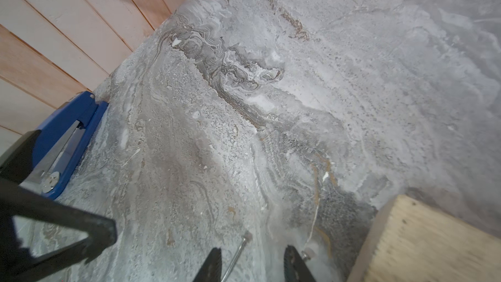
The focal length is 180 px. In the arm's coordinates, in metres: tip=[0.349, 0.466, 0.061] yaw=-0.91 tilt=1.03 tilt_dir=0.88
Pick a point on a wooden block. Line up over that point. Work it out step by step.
Wooden block: pixel (433, 269)
Spot straight below the gripper: (275, 261)
Offset right in the picture ≈ 0.075 m
Offset up in the picture ≈ -0.003 m
Picture right, in the arm's axes = (cos(yaw), sin(yaw)) = (cos(-0.91), sin(-0.91)) = (0.614, -0.790)
Picture up, in the arm's axes = (-sin(yaw), cos(yaw)) = (0.790, 0.614)
Move = offset right · picture right + offset up · picture up = 0.075 · (0.614, -0.790) + (-0.003) · (0.790, 0.614) = (0.044, -0.061) m
New position = tip + move = (0.349, 0.466) + (0.044, -0.061) = (0.393, 0.405) m
Distance to move = √(0.044² + (-0.061)²) = 0.075 m
Lined up to begin with (within 0.02 m)? 0.075 ≥ 0.02, so no
